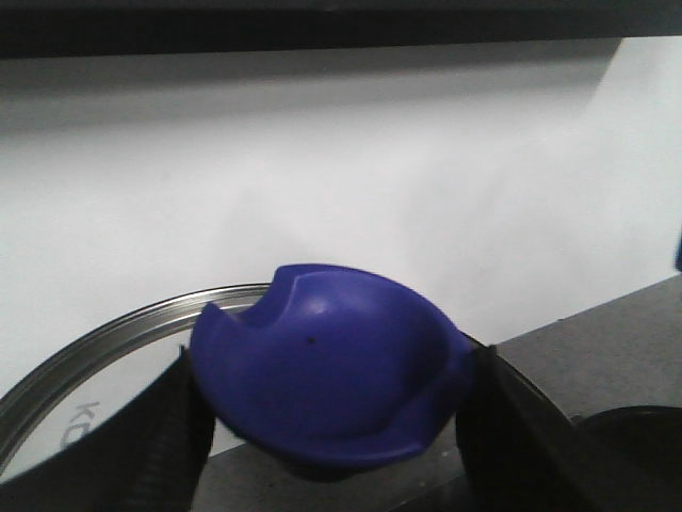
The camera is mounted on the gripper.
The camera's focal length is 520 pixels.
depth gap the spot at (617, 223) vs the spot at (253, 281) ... 7.8 inches.
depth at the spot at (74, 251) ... 11.1 inches.
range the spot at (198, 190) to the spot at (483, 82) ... 8.4 inches.
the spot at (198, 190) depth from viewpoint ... 11.9 inches.
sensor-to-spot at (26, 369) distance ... 11.6 inches.
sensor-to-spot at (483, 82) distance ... 14.8 inches.
